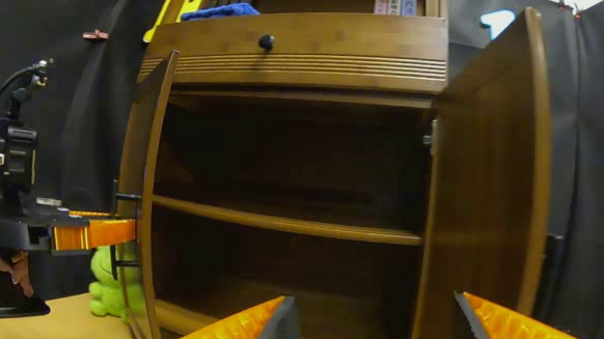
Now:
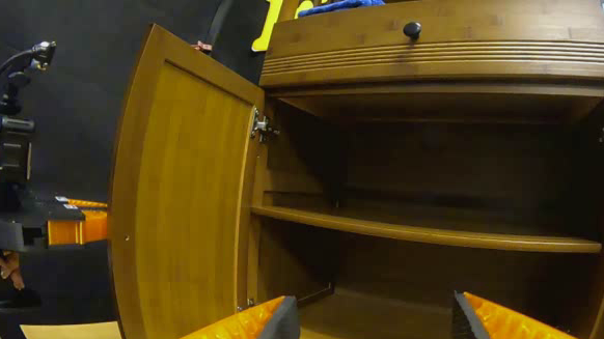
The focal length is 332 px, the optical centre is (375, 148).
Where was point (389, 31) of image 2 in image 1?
[248, 41]
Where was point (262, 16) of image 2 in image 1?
[157, 7]
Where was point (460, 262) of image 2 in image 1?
[319, 250]
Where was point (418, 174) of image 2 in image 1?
[281, 168]
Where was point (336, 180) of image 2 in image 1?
[207, 172]
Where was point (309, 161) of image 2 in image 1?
[181, 153]
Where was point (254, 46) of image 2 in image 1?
[146, 37]
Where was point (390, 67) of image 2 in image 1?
[244, 74]
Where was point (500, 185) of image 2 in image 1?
[355, 180]
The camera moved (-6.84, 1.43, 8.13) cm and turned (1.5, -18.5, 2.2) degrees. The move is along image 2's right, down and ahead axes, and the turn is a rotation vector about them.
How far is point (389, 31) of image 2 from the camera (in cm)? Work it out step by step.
Match in image 1: (248, 41)
Lens distortion: too large to triangulate
Depth by eye: about 47.0 cm
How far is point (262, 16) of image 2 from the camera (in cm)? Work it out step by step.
Match in image 1: (157, 7)
Lens distortion: too large to triangulate
Depth by eye: about 111.5 cm
